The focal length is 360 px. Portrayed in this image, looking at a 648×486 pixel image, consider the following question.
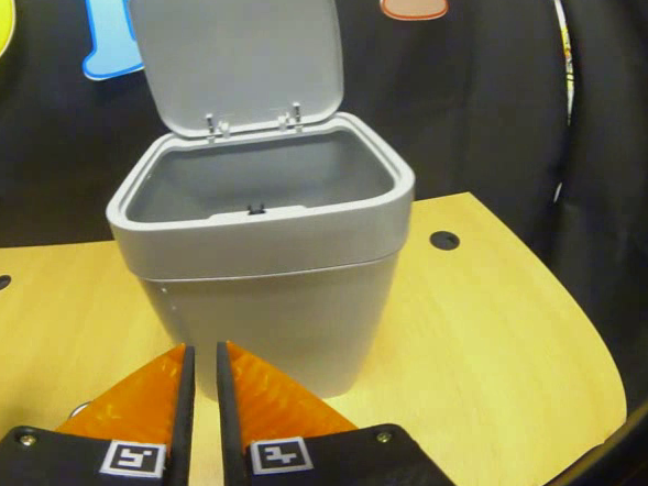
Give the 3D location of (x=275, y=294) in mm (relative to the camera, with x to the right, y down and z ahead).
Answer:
(-30, 38, 230)

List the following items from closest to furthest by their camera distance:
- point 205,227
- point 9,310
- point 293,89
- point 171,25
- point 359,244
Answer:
point 205,227, point 359,244, point 171,25, point 293,89, point 9,310

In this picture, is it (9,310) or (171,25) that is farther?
(9,310)

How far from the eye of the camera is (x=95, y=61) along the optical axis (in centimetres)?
37.1

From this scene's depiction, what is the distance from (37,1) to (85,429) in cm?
63.1

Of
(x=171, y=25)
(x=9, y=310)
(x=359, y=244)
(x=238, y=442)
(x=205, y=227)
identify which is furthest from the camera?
(x=9, y=310)

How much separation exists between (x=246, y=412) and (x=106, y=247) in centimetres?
63.2

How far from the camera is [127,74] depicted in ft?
1.323

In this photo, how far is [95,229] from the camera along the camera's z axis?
1.872 ft

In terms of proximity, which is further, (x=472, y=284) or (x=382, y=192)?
(x=472, y=284)

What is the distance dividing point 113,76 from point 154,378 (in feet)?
1.643

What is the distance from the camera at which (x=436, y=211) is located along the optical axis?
689 millimetres

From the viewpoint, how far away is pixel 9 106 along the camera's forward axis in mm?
369

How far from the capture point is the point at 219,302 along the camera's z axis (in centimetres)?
23.0

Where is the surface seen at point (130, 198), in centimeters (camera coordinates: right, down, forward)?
(-13.4, -3.4, 21.8)

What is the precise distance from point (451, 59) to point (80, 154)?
684mm

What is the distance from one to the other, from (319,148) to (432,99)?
0.350m

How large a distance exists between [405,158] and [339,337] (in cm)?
46.4

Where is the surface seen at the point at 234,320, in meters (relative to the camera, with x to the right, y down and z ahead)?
(-0.061, 0.065, 0.246)

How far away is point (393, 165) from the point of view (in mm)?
229

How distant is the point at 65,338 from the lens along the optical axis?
1.293 feet

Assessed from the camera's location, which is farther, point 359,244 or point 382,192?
point 382,192

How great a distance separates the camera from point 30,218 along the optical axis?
1.695 feet
